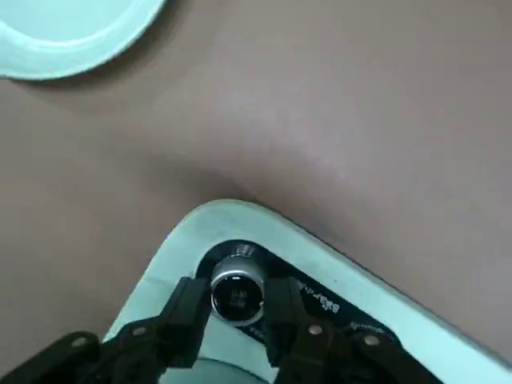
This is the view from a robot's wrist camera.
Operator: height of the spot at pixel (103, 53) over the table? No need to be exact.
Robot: Approx. 0.02 m
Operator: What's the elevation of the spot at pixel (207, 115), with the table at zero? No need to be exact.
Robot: Approx. 0.00 m
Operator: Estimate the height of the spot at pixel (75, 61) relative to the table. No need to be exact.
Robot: Approx. 0.02 m
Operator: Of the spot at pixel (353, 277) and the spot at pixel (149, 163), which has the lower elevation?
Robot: The spot at pixel (149, 163)
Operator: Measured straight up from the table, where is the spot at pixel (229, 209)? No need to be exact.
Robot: Approx. 0.05 m
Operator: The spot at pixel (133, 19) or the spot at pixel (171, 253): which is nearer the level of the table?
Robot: The spot at pixel (133, 19)
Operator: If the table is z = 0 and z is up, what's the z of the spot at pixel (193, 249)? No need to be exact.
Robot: Approx. 0.06 m
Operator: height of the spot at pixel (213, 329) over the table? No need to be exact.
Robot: Approx. 0.06 m
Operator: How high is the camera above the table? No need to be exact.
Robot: Approx. 0.23 m
